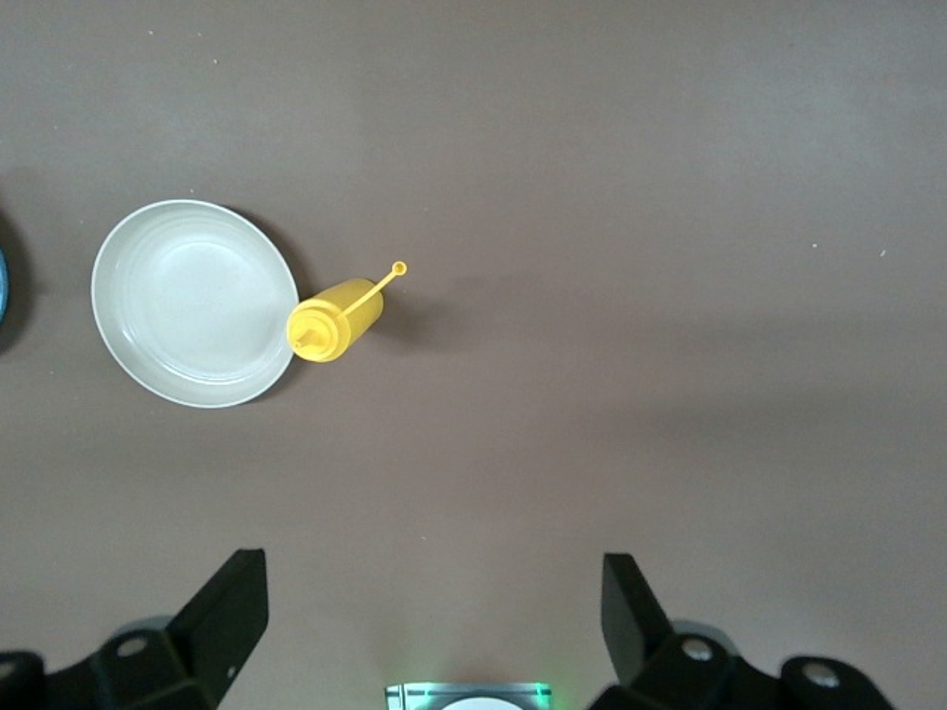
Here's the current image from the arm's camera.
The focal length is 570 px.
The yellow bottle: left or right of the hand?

left

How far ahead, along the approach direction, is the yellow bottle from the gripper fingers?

roughly 254 millimeters

